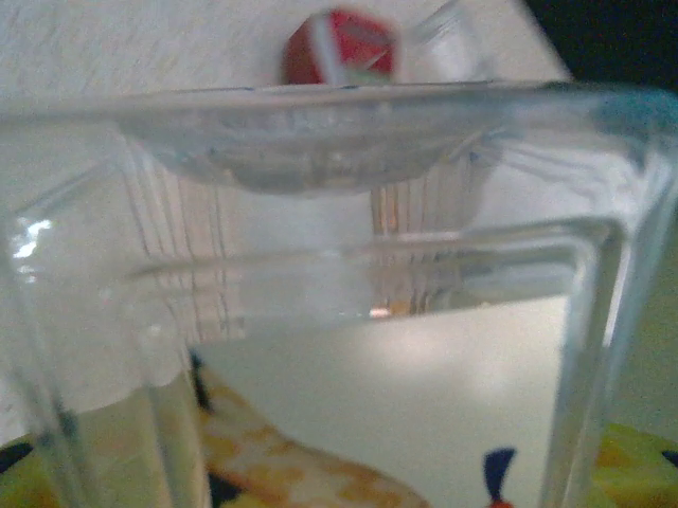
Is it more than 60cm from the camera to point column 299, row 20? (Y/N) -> N
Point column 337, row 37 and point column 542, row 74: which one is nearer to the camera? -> Point column 337, row 37
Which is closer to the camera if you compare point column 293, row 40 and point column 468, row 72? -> Point column 293, row 40
